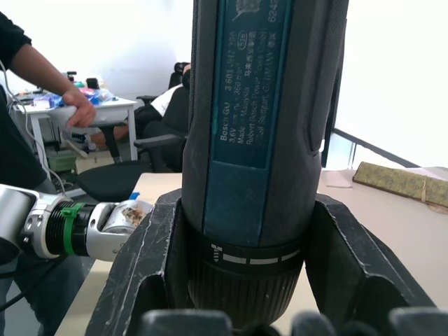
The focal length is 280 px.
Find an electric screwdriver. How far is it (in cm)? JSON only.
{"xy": [264, 56], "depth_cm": 5.8}
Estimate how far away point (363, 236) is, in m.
0.064
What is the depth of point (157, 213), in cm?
7.2
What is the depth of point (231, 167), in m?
0.065
